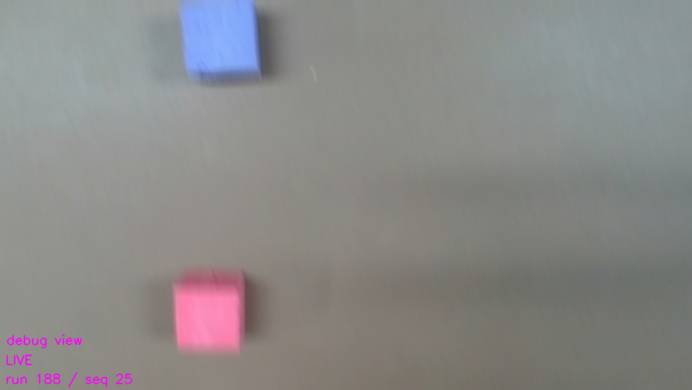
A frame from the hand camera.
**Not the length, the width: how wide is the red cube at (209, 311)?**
Around 0.066 m

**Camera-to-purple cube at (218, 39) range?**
Around 0.507 m

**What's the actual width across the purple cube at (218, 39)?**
Around 0.063 m

